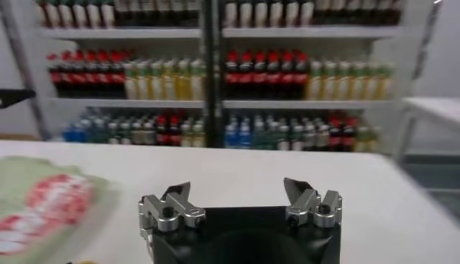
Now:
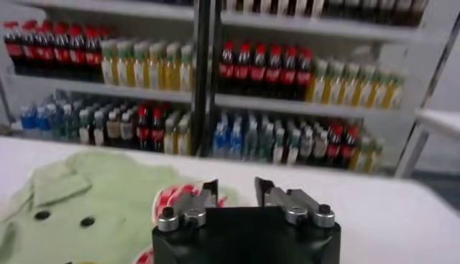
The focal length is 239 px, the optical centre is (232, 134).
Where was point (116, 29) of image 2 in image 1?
[134, 50]
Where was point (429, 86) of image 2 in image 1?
[413, 76]
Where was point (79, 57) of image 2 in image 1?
[107, 77]
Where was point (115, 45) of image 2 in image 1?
[135, 65]
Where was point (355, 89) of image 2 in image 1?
[348, 84]
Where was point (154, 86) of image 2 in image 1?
[171, 97]
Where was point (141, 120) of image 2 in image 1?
[161, 127]
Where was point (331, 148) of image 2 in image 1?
[332, 138]
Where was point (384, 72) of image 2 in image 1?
[373, 67]
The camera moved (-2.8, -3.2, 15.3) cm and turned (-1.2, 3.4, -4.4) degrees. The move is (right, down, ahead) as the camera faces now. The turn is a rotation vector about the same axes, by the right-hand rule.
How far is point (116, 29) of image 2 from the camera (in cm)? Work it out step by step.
In image 1: (134, 50)
Lens distortion: small
Without the rotation = (134, 50) rotated by (1.2, -3.4, 4.4) degrees = (123, 34)
Disparity in x = 123 − 116 = 7 px, too small to triangulate
Estimated depth ≈ 130.4 cm
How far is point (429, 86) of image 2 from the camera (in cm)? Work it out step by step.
In image 1: (413, 76)
Lens distortion: small
Without the rotation = (413, 76) rotated by (1.2, -3.4, 4.4) degrees = (396, 86)
Disparity in x = 396 − 429 = -33 px
Pixels from centre = 396 − 232 = 164 px
Depth = (focal length × move right − pixels from centre × move ahead) / disparity = (239 × (-2.8) − 164 × 15.3) / (-33) = (-669.2 − 2509.2) / (-33) = -3178.4 / (-33) = 96.3 cm
